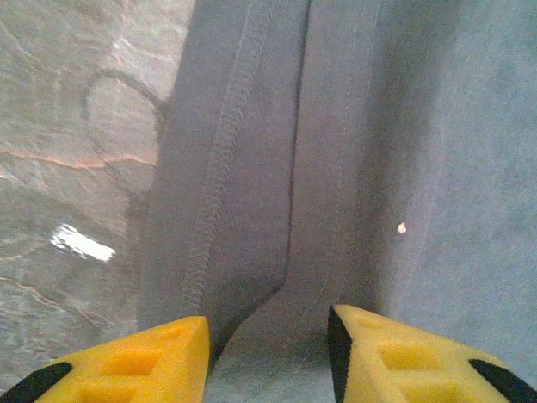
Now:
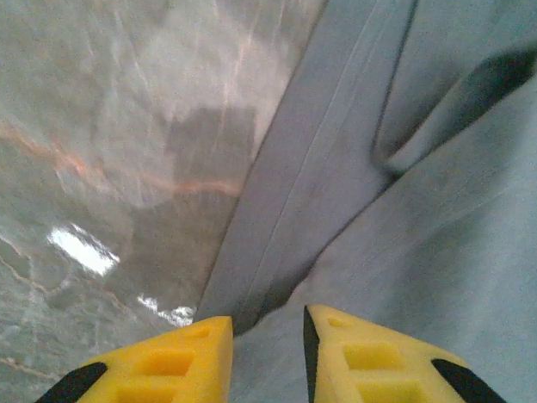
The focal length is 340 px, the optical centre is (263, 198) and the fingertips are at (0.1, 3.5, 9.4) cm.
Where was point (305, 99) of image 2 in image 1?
[210, 45]
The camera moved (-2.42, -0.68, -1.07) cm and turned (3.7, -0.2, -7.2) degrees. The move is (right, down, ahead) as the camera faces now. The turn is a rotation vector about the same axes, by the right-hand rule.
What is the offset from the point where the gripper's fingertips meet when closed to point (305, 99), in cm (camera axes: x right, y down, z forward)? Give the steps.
Match in image 1: (210, 45)
Lens distortion: small
Corrected for the turn = (210, 45) rotated by (-3.7, 0.2, 7.2) degrees = (230, 66)
Shift in x = 230 - 305 = -75 px
Pixels from centre = 230 - 263 = -33 px
Depth = (focal length · move right - pixels from centre · move ahead) / shift = (340 · (-2.42) - (-33) · (-1.07)) / (-75) = (-822.8 - 35.31) / (-75) = -858.11 / (-75) = 11.4 cm
Right of the camera = (x - centre x) · depth / focal length = (305 - 263) · 11.4 / 340 = 1.4 cm
Down from the camera = (y - centre y) · depth / focal length = (99 - 198) · 11.4 / 340 = -3.3 cm
Offset = (right, down, depth) - fingertips = (1.4, -3.3, 11.4) - (0.1, 3.5, 9.4) = (1.3, -6.8, 2.0) cm
Between the fingers? no
